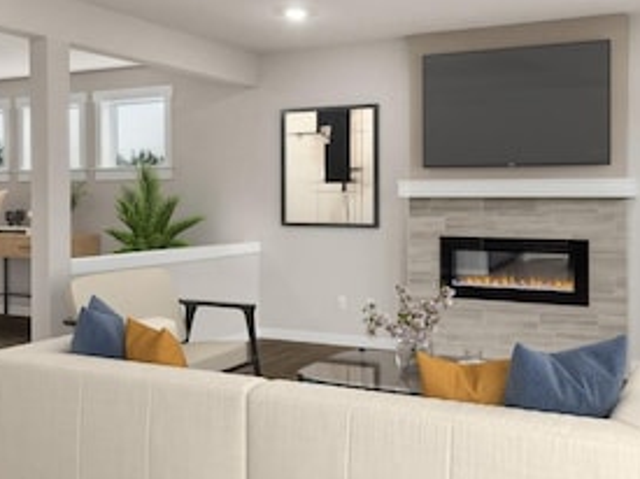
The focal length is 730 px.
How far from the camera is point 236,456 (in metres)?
1.94

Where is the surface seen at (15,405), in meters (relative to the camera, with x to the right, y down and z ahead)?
(-0.86, 0.47, 2.33)

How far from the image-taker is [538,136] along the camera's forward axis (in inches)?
205

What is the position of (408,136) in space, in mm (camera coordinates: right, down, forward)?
(745, -857, 5904)

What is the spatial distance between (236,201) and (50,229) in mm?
2258

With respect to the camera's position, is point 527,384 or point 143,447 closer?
point 527,384

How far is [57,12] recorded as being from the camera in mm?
4837

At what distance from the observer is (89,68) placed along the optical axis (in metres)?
7.52

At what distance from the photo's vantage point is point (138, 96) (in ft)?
24.2

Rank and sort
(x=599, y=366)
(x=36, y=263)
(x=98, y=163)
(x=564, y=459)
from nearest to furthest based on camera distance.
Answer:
(x=564, y=459)
(x=599, y=366)
(x=36, y=263)
(x=98, y=163)

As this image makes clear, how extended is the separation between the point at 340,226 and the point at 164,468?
14.3 feet

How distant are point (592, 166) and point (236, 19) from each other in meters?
2.82

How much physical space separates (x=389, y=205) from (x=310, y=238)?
0.81m

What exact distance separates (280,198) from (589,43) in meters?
3.00

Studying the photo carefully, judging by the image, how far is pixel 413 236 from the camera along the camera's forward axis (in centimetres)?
577

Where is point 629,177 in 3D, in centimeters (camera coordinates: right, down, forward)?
(222, -44, 493)

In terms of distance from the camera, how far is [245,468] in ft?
6.32

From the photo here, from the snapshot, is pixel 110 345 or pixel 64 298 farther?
pixel 64 298

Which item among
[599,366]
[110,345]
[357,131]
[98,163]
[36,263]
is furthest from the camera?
[98,163]

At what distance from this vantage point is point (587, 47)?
4975mm

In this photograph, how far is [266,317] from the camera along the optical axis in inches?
266

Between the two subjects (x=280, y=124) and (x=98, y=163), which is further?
(x=98, y=163)

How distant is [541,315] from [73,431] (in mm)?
3813
